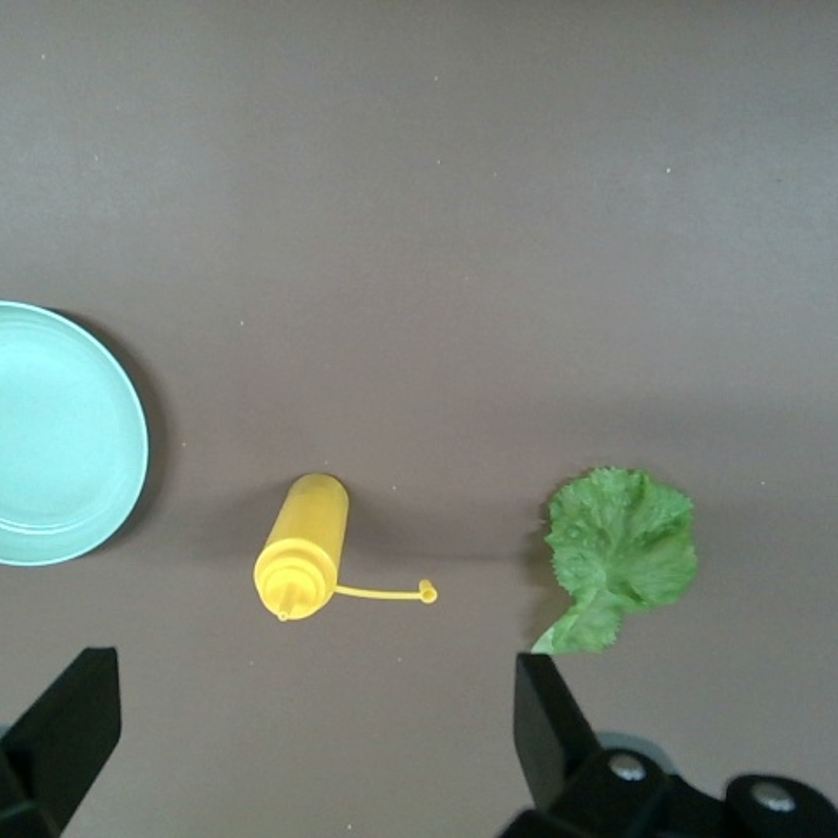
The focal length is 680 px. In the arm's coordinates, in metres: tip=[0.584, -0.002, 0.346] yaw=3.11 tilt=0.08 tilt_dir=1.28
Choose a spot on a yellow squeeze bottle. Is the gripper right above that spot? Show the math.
Yellow squeeze bottle: pixel (299, 559)
Where the gripper would land: (357, 412)
Offset right in the picture ≈ -0.029 m
Offset up in the picture ≈ -0.055 m
Picture right, in the arm's axes = (cos(yaw), sin(yaw)) = (cos(3.11), sin(3.11)) = (-1.000, 0.032)
Picture up, in the arm's axes = (-sin(yaw), cos(yaw)) = (-0.032, -1.000)
Move = offset right × picture right + offset up × picture up = -0.029 × (-1.000, 0.032) + (-0.055) × (-0.032, -1.000) = (0.031, 0.054) m
Goal = tip + move = (0.584, -0.002) + (0.031, 0.054) = (0.615, 0.052) m
Length of the move = √(0.031² + 0.054²) = 0.062 m
Lined up (within 0.02 m)? 0.062 ≥ 0.02, so no
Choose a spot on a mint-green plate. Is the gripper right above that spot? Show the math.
Mint-green plate: pixel (11, 423)
Where the gripper would land: (357, 412)
Offset right in the picture ≈ -0.258 m
Offset up in the picture ≈ -0.003 m
Picture right, in the arm's axes = (cos(yaw), sin(yaw)) = (cos(3.11), sin(3.11)) = (-1.000, 0.032)
Picture up, in the arm's axes = (-sin(yaw), cos(yaw)) = (-0.032, -1.000)
Move = offset right × picture right + offset up × picture up = -0.258 × (-1.000, 0.032) + (-0.003) × (-0.032, -1.000) = (0.258, -0.005) m
Goal = tip + move = (0.584, -0.002) + (0.258, -0.005) = (0.842, -0.007) m
Length of the move = √(0.258² + (-0.005)²) = 0.258 m
Lined up (within 0.02 m)? 0.258 ≥ 0.02, so no
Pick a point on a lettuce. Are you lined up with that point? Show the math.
Lettuce: pixel (620, 528)
Where the gripper would land: (357, 412)
Offset right in the picture ≈ 0.199 m
Offset up in the picture ≈ -0.091 m
Picture right, in the arm's axes = (cos(yaw), sin(yaw)) = (cos(3.11), sin(3.11)) = (-1.000, 0.032)
Picture up, in the arm's axes = (-sin(yaw), cos(yaw)) = (-0.032, -1.000)
Move = offset right × picture right + offset up × picture up = 0.199 × (-1.000, 0.032) + (-0.091) × (-0.032, -1.000) = (-0.196, 0.097) m
Goal = tip + move = (0.584, -0.002) + (-0.196, 0.097) = (0.388, 0.095) m
Length of the move = √((-0.196)² + 0.097²) = 0.219 m
Lined up (within 0.02 m)? 0.219 ≥ 0.02, so no
